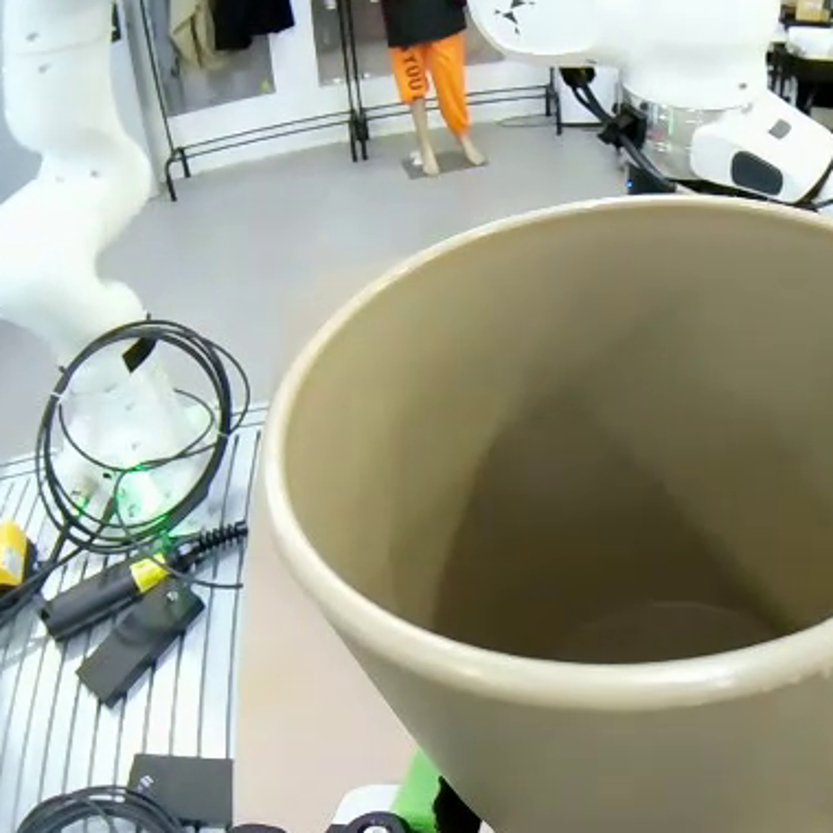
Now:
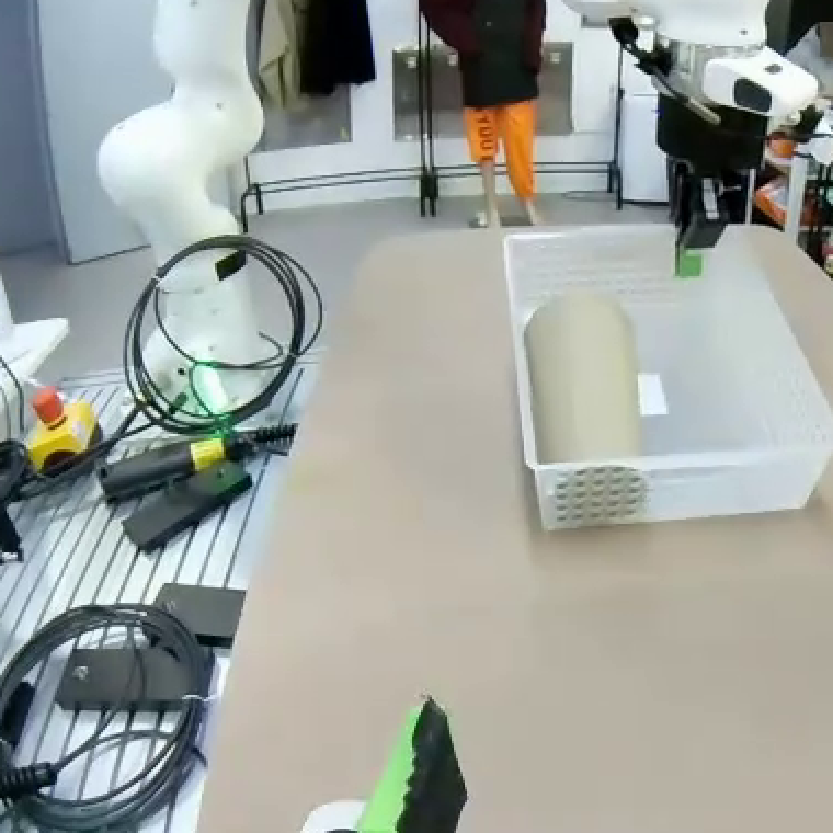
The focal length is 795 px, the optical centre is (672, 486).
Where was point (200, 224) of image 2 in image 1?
[98, 314]
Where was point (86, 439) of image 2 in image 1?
[19, 569]
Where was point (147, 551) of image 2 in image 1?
[109, 705]
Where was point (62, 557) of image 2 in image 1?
[22, 719]
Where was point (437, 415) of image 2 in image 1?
hidden
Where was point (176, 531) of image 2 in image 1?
[135, 677]
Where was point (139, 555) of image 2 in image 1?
[101, 711]
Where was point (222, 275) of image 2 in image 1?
[132, 366]
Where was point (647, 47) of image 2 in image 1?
[611, 104]
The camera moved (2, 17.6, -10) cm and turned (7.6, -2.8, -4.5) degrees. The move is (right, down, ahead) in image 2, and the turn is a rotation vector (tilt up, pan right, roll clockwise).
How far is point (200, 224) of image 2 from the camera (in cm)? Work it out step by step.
Same point in image 1: (98, 314)
Lens distortion: too large to triangulate
Estimated depth ≈ 75.4 cm
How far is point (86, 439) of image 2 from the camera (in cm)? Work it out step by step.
Same point in image 1: (19, 569)
Lens distortion: too large to triangulate
Estimated depth ≈ 76.7 cm
